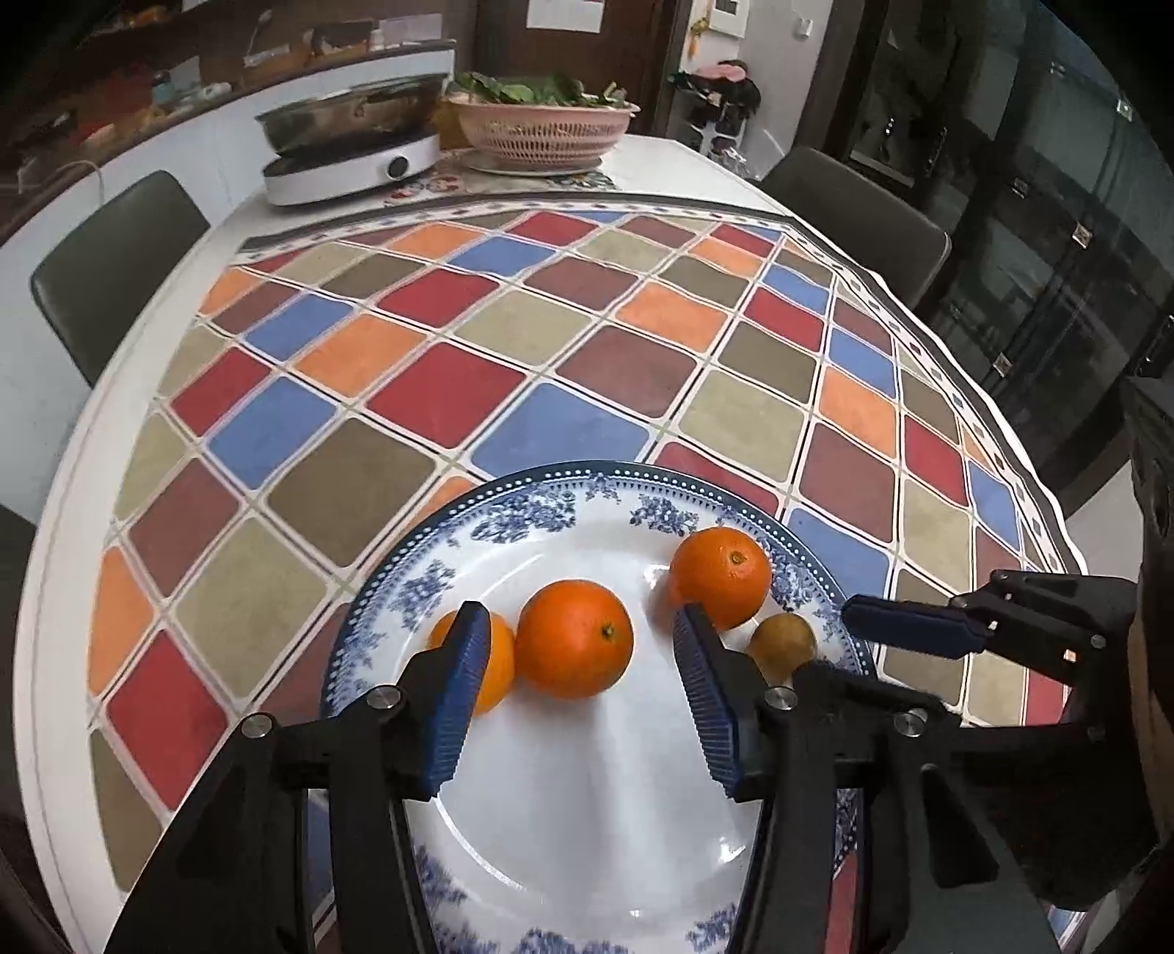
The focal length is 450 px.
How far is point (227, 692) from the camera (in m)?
0.13
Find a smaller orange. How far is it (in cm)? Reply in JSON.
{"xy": [499, 671], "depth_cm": 13.6}
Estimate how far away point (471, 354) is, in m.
0.25
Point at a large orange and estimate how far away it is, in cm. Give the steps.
Position in the image: (572, 647)
Endpoints: (516, 639), (632, 639)
Apparent size = 632 − 516 = 116 px
Physical size ≈ 3.8 cm
Depth = focal length × physical size / apparent size = 450 × 3.8 / 116 = 14.7 cm
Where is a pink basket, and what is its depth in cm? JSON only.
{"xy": [540, 137], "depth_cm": 38.9}
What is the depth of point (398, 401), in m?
0.23
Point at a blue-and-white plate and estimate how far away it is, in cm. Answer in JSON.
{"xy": [585, 826], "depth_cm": 12.7}
